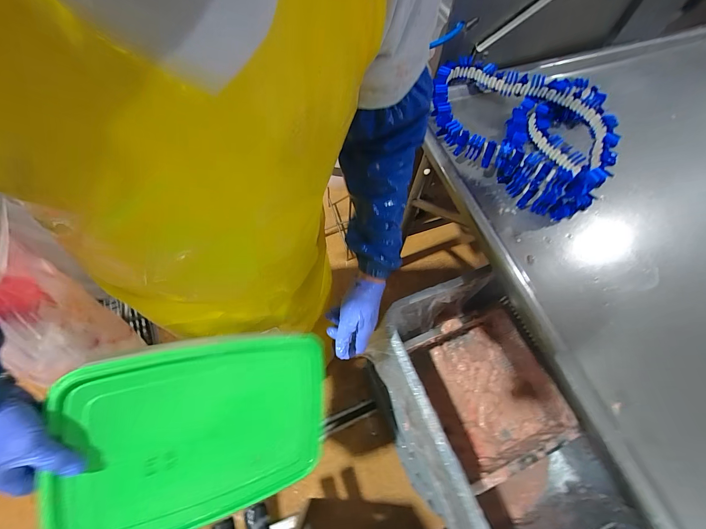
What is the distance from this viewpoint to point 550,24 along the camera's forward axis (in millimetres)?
808

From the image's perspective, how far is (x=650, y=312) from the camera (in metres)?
0.829

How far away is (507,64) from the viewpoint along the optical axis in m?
0.839

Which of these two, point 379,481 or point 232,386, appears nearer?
point 232,386

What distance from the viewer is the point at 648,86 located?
38.30 inches

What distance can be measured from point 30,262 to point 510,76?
1348 mm

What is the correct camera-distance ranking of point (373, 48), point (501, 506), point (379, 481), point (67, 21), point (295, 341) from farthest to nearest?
point (379, 481) > point (501, 506) > point (295, 341) > point (373, 48) > point (67, 21)

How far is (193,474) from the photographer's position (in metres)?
0.449

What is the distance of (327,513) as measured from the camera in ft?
3.924

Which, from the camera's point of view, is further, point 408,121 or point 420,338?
point 420,338

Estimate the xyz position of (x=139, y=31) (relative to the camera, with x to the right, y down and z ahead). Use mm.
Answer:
(-100, -109, 148)

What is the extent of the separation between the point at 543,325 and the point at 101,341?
4.204 ft

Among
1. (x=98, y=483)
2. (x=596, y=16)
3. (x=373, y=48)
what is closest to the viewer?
(x=373, y=48)

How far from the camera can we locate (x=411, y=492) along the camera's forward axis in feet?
3.713

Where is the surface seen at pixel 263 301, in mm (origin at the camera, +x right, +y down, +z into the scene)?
(-161, 66, 567)

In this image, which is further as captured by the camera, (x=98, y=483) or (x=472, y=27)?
(x=472, y=27)

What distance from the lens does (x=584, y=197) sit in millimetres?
663

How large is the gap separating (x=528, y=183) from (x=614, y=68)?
2.702 feet

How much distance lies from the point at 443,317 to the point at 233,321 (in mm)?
569

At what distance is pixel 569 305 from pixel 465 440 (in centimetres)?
39.3

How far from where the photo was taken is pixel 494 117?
875 mm

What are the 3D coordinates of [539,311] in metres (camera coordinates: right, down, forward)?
(0.342, 0.086, 0.580)

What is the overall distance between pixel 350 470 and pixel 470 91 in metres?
1.336
